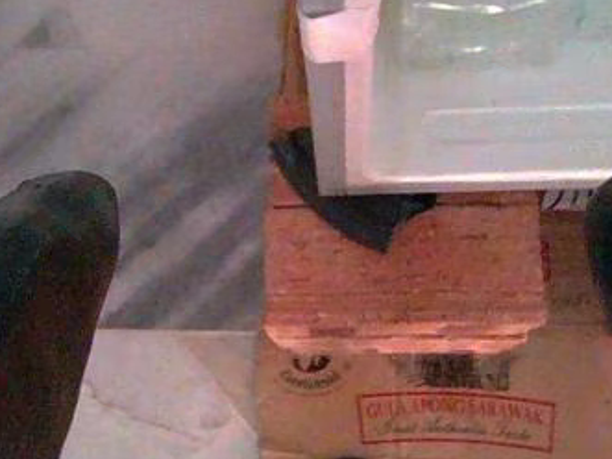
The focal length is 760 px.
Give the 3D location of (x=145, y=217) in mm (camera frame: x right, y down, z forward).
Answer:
(-165, -13, 773)

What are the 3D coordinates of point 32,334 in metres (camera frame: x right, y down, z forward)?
(-0.026, 0.010, 0.073)

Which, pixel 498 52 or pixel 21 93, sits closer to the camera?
pixel 498 52

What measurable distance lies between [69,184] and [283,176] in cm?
45.9

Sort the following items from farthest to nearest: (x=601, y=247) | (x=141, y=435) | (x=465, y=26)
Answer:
(x=141, y=435) → (x=465, y=26) → (x=601, y=247)

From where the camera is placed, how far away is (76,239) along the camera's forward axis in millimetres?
84

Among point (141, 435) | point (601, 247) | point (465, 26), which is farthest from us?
point (141, 435)

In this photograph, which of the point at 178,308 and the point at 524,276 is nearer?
the point at 524,276

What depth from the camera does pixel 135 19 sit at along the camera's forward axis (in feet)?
2.74

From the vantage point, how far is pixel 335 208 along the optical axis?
534 mm

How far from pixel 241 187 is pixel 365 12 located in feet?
1.58

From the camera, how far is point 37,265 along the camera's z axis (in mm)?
73

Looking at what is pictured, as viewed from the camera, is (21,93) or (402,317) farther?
(21,93)

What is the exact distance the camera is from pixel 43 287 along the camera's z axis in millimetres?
74

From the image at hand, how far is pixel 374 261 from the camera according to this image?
1.771 feet

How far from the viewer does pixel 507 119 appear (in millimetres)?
497

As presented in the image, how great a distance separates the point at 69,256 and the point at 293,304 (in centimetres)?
45.8

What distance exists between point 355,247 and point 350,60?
227 mm

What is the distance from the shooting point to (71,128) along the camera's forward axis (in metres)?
0.81

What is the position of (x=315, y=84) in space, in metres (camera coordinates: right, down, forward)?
(0.004, -0.070, 0.359)

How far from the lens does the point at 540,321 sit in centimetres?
52.4

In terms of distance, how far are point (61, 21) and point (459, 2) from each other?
1.754 ft

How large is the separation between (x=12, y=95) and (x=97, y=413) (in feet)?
1.20
